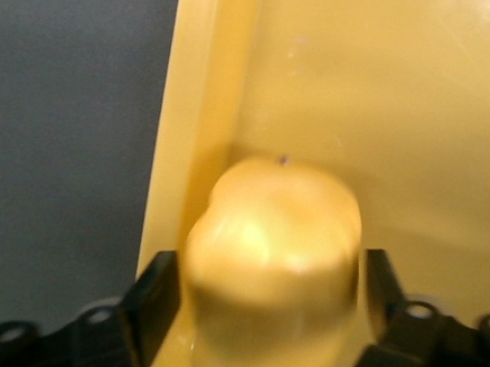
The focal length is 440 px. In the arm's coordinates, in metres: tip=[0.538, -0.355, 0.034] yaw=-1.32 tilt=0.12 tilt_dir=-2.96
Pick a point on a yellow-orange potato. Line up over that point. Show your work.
Yellow-orange potato: pixel (275, 241)
Going straight down, the gripper lands at: (272, 287)
Error right in the picture ≈ 0.003 m
Error up in the picture ≈ 0.028 m
Picture right, in the arm's axes = (cos(yaw), sin(yaw)) = (cos(-1.32), sin(-1.32)) = (0.248, -0.969)
Picture up, in the arm's axes = (-sin(yaw), cos(yaw)) = (0.969, 0.248)
Move = error right × picture right + error up × picture up = 0.003 × (0.248, -0.969) + 0.028 × (0.969, 0.248) = (0.028, 0.004) m
New position = tip + move = (0.538, -0.355) + (0.028, 0.004) = (0.566, -0.351) m
Distance to move = √(0.028² + 0.004²) = 0.028 m
Lined up already (within 0.02 m)? 0.028 ≥ 0.02, so no
